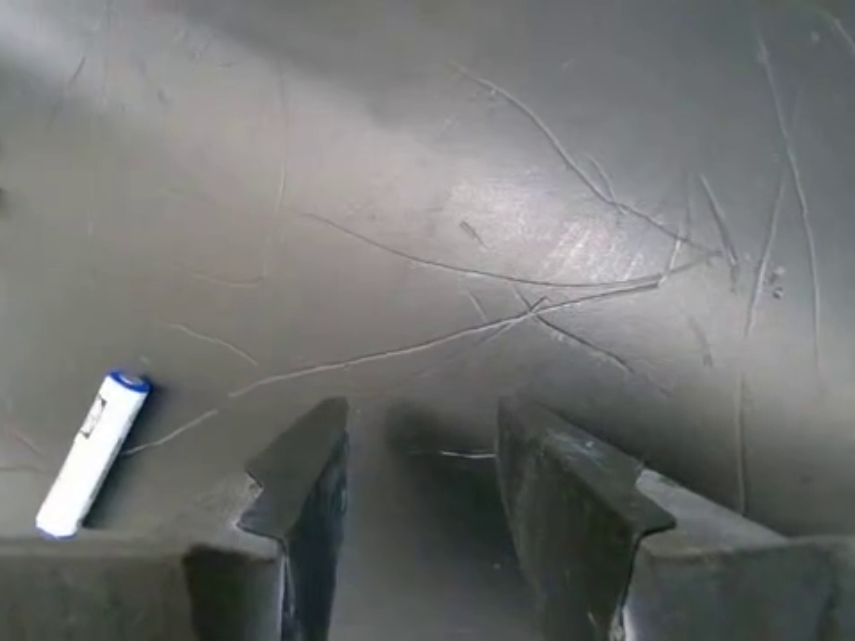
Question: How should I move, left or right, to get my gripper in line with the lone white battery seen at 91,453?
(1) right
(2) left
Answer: (2)

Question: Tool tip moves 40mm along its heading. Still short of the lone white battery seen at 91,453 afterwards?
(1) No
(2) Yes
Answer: (1)

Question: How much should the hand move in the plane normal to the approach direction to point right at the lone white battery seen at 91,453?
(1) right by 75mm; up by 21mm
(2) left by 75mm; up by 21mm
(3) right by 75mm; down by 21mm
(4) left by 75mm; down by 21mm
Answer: (4)

